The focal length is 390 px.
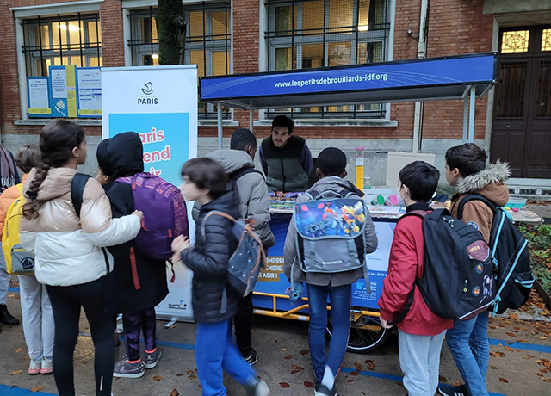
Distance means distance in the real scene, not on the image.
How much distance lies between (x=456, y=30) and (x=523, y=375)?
8146mm

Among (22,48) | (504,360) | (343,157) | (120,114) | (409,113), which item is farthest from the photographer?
(22,48)

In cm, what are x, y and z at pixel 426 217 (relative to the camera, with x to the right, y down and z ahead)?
(90, 12, 231)

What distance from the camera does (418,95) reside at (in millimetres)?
4559

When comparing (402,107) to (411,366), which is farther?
(402,107)

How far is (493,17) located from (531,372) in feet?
27.1

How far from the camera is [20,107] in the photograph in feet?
41.6

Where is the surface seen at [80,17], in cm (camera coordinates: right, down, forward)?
(-609, -564, 1212)

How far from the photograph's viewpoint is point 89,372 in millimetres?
3283

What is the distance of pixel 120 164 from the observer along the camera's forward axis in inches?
108

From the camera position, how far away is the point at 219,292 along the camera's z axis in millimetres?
2328

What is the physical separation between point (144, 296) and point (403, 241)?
1.92m

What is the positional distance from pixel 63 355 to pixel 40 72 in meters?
13.2

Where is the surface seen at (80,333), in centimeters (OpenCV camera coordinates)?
(-200, 139, 398)

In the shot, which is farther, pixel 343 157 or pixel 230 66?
pixel 230 66

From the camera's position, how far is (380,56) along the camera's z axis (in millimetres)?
9945

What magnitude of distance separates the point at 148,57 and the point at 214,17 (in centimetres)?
240

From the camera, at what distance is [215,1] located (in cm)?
1084

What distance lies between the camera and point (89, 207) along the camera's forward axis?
2248 millimetres

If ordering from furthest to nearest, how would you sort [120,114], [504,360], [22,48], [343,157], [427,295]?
[22,48]
[120,114]
[504,360]
[343,157]
[427,295]

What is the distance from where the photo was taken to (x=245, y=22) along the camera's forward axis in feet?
34.1

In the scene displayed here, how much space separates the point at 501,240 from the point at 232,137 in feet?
7.31

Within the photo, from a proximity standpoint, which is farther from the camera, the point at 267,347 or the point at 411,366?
the point at 267,347
